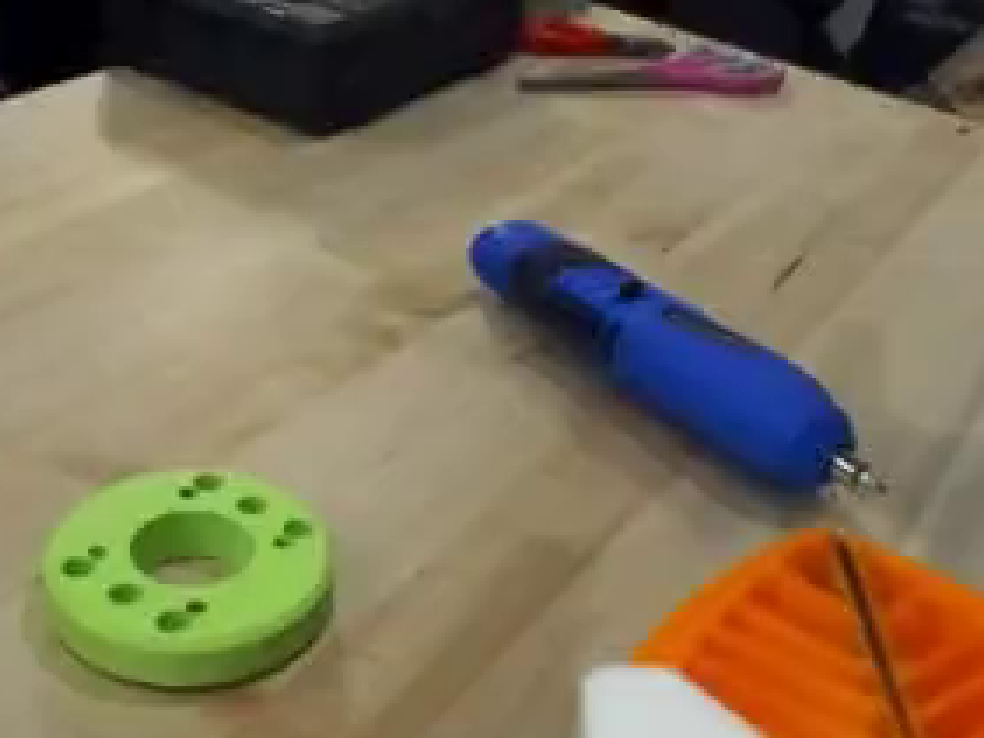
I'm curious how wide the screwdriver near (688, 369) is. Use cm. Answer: 4.2 centimeters
